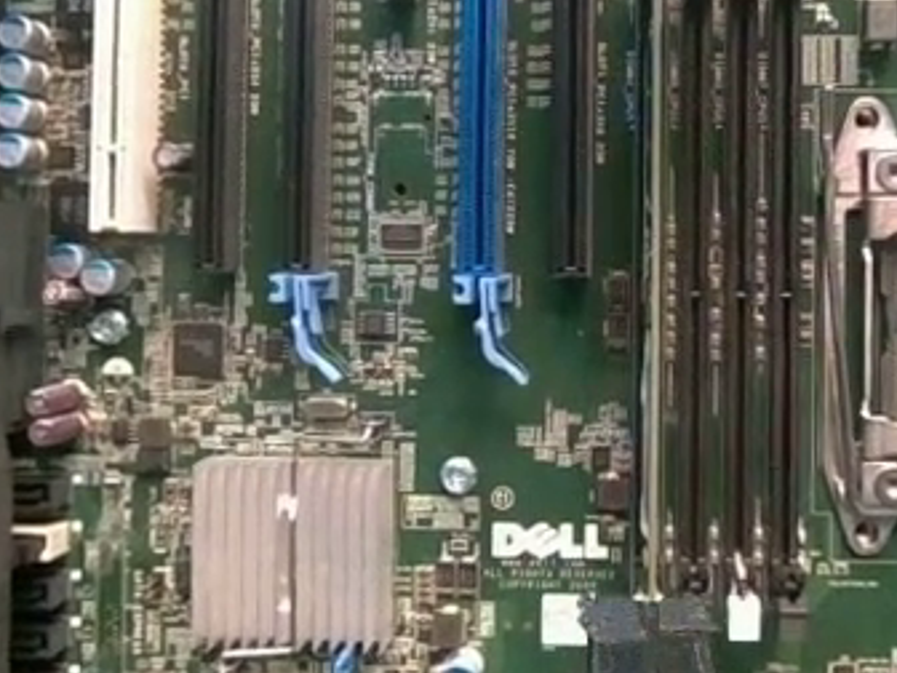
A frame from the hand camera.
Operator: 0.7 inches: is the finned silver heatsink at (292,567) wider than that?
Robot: yes
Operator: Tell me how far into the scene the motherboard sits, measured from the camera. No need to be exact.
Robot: 9 inches
